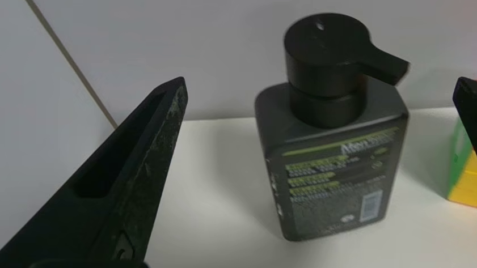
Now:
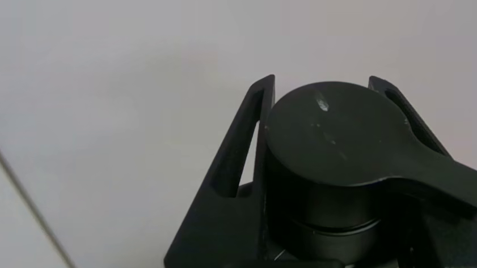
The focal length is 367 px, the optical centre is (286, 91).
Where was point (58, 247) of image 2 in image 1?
[64, 51]
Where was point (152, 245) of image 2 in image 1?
[173, 55]
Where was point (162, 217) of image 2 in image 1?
[184, 15]
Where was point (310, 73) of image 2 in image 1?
out of view
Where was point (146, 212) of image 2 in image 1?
[163, 7]
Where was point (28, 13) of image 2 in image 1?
out of view
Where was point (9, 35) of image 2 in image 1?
out of view
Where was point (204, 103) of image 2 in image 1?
out of view
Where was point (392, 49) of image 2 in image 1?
out of view
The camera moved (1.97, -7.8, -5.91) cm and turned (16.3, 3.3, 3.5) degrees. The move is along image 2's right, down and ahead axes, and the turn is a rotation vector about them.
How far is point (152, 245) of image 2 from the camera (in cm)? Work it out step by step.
In image 1: (173, 55)
Lens distortion: small
Without the rotation = (173, 55) rotated by (-16.3, -3.3, -3.5) degrees = (149, 169)
Disparity in y = 169 - 245 = -76 px
Pixels from centre = 169 - 91 = 78 px
Depth = (focal length * move down - pixels from centre * move ahead) / disparity = (367 * (-7.8) - 78 * (-5.91)) / (-76) = (-2862.6 - (-460.98)) / (-76) = -2401.62 / (-76) = 31.6 cm
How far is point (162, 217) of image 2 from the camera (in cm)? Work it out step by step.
In image 1: (184, 15)
Lens distortion: small
Without the rotation = (184, 15) rotated by (-16.3, -3.3, -3.5) degrees = (161, 127)
Disparity in y = 127 - 217 = -90 px
Pixels from centre = 127 - 91 = 36 px
Depth = (focal length * move down - pixels from centre * move ahead) / disparity = (367 * (-7.8) - 36 * (-5.91)) / (-90) = (-2862.6 - (-212.76)) / (-90) = -2649.84 / (-90) = 29.4 cm
